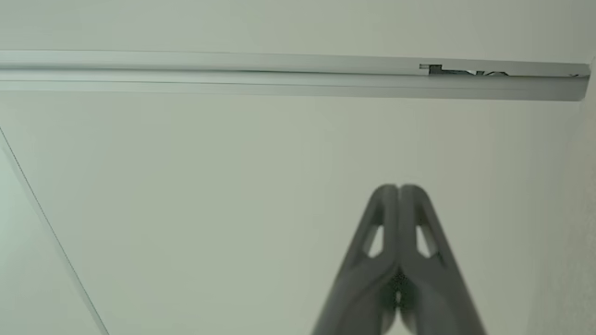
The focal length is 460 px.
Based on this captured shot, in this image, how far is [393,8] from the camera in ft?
2.127

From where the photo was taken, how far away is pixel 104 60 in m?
0.799

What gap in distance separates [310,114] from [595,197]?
1.707 feet

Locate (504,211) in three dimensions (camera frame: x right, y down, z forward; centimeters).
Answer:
(39.2, 8.5, 80.6)

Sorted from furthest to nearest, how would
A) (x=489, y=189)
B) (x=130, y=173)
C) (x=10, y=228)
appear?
(x=10, y=228), (x=130, y=173), (x=489, y=189)

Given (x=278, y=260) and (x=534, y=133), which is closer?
(x=534, y=133)

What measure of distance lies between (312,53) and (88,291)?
0.795 meters

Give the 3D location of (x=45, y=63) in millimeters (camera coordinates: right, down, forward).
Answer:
(-390, -165, 822)

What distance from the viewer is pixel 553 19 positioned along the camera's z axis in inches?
23.60

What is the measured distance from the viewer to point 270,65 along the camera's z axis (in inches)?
29.39

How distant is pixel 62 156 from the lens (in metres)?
0.926

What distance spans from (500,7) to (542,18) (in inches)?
2.62

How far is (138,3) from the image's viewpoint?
73.4 cm

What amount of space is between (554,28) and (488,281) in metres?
0.556

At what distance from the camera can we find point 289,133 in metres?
0.803

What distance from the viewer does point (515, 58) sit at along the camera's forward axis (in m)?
0.645

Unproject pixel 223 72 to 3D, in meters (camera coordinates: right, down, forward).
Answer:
(-0.113, -0.151, 0.770)

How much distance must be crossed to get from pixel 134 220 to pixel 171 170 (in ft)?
0.534

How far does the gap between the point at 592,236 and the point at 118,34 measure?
0.723m

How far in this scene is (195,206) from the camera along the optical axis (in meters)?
0.942

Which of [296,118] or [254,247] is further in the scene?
[254,247]

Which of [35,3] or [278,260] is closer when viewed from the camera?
[35,3]

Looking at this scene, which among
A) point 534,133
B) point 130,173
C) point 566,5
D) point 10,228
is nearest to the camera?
point 566,5
